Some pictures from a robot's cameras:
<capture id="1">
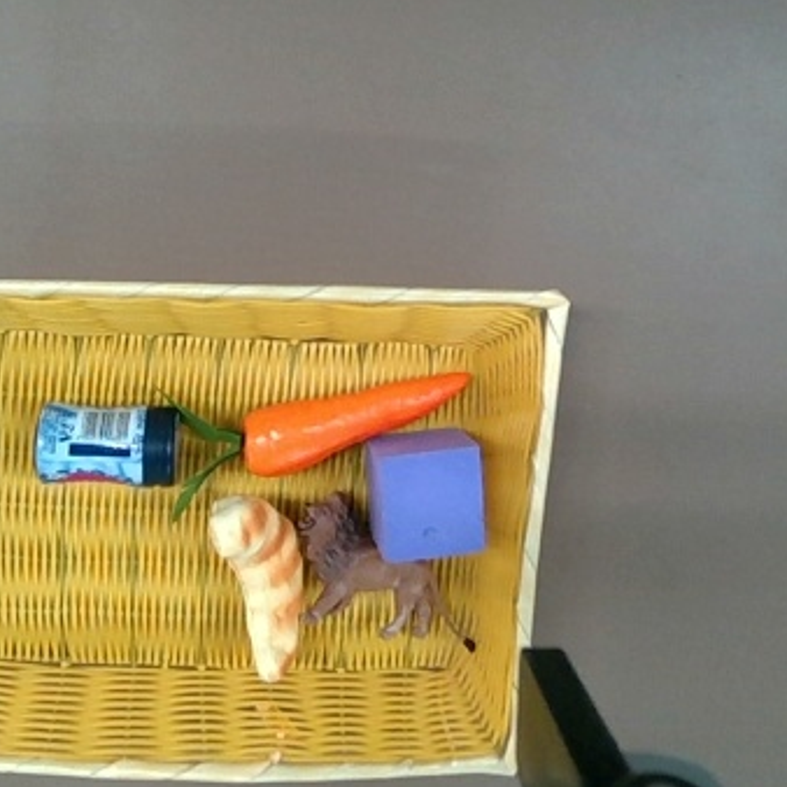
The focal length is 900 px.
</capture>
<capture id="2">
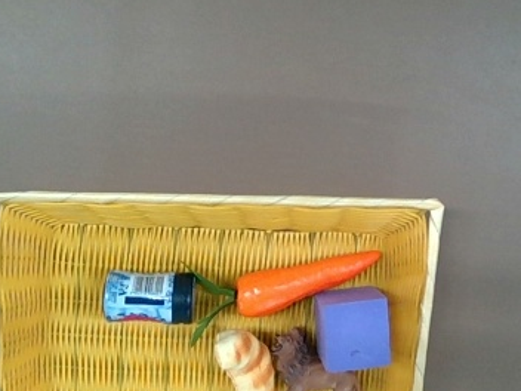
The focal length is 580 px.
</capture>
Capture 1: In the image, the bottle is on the left.
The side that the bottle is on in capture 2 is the left.
